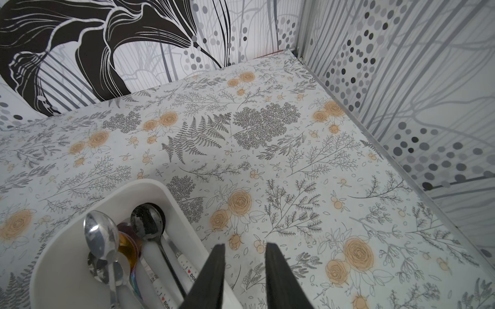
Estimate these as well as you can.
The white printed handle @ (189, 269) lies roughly 0.182 m from the fingertips.
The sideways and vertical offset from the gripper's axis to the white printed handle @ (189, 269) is 0.076 m to the left and 0.145 m down.
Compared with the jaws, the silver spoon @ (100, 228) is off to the left.
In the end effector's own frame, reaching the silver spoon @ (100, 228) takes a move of 0.167 m to the left, 0.071 m down and 0.079 m forward.
